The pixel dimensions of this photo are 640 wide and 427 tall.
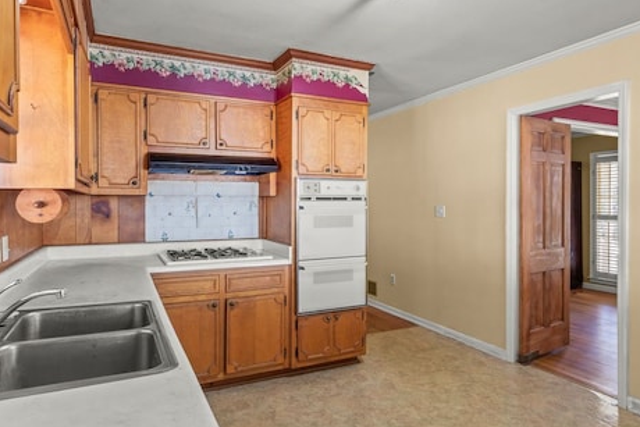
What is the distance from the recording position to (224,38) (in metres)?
2.81

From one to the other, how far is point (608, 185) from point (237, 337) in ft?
19.4

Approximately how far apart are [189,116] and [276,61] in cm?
84

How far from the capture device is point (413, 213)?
448cm

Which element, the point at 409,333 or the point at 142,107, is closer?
the point at 142,107

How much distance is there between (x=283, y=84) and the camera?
10.8 feet

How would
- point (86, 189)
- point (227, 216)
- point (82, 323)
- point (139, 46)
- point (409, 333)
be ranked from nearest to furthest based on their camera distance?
point (82, 323) < point (86, 189) < point (139, 46) < point (227, 216) < point (409, 333)

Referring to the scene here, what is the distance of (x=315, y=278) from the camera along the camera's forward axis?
3.20 metres

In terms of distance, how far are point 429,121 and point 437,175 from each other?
1.95ft

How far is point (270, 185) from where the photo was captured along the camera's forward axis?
335cm

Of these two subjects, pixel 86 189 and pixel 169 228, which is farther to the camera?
pixel 169 228

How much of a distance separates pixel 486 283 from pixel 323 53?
2436mm

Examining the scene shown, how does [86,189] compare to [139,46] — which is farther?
[139,46]

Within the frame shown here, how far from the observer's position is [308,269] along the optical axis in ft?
10.4

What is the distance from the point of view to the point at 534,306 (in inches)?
140

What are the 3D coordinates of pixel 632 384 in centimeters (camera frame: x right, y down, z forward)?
(200, 109, 267)

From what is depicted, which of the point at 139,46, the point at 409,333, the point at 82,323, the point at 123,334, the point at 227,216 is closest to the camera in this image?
the point at 123,334

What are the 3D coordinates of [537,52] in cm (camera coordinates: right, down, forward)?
(166, -124, 307)

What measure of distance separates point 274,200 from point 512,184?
2011mm

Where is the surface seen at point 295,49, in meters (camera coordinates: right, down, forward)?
(-0.19, -1.26, 3.03)

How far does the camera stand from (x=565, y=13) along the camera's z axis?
246 cm

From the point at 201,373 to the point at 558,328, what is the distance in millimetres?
3149

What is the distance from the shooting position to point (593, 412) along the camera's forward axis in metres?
2.65
